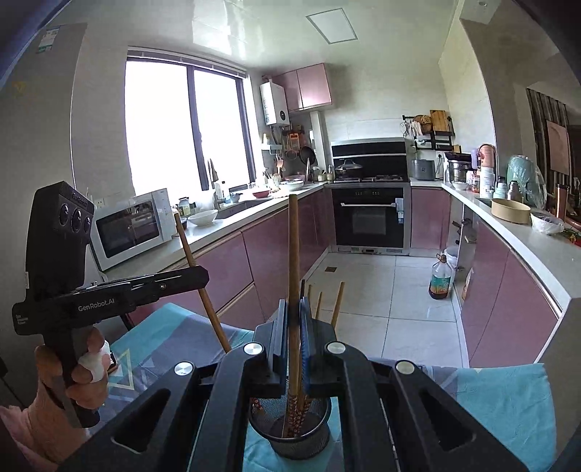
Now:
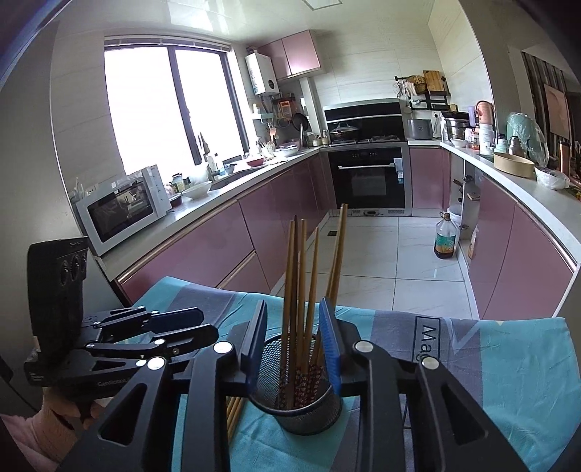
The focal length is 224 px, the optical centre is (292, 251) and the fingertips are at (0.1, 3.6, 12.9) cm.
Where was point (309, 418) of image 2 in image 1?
[301, 445]
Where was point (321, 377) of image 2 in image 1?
[309, 410]
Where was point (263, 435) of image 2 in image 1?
[259, 457]
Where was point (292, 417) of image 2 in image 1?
[286, 444]
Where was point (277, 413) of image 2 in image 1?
[273, 439]
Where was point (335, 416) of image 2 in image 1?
[323, 445]
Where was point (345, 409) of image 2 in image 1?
[331, 439]
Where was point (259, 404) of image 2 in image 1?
[259, 432]
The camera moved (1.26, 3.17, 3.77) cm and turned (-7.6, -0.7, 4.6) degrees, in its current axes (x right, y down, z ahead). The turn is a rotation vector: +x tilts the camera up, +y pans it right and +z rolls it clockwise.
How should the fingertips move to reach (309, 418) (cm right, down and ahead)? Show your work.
In image 1: (301, 445)
Lens distortion: too large to triangulate
Depth ≈ 15.6 cm
Right of the camera ≈ 1.5 cm
Down from the camera ≈ 14.7 cm
Offset = (right, down, depth) - fingertips = (1.5, 14.7, 15.6) - (0.1, 3.6, 12.9) = (1.4, 11.1, 2.7) cm
Would closing now pinch that exact spot? no
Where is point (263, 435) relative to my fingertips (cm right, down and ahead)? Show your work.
In image 1: (259, 457)
Lens distortion: too large to triangulate
Depth ≈ 18.8 cm
Right of the camera ≈ -3.2 cm
Down from the camera ≈ 20.9 cm
Offset = (right, down, depth) - fingertips = (-3.2, 20.9, 18.8) - (0.1, 3.6, 12.9) = (-3.3, 17.3, 5.9) cm
Would closing now pinch that exact spot? no
